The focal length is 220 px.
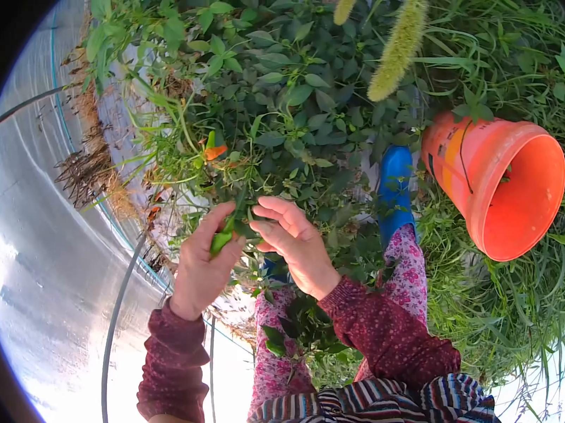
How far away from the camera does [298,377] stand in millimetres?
371

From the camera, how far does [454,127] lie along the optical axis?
36.4cm

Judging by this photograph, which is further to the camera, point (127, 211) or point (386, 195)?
point (127, 211)

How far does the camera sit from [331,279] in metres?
0.26

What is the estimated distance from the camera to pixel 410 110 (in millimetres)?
405

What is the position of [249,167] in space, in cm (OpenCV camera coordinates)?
(-6.6, -8.7, 41.7)

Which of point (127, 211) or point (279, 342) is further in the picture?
point (127, 211)

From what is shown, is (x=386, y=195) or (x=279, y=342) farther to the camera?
(x=386, y=195)

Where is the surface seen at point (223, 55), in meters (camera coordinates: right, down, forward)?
(-0.119, -0.288, 0.318)

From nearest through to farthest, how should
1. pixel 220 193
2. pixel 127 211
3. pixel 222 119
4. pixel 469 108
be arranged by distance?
pixel 469 108
pixel 222 119
pixel 220 193
pixel 127 211

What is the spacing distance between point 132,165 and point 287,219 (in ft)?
2.37

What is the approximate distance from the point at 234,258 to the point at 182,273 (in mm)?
67

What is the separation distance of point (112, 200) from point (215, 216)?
2.869 ft

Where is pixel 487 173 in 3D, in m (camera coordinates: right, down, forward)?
(0.335, -0.068, 0.236)

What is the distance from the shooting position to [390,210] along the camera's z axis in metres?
0.46

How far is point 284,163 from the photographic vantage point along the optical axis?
49.3cm

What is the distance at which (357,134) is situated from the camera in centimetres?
43.1

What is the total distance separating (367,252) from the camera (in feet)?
1.36

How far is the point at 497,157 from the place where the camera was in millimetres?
210

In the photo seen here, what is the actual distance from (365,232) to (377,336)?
494 mm

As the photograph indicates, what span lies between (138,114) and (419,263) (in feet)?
3.03

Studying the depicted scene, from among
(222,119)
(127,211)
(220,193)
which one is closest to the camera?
(222,119)

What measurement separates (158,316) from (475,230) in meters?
0.54
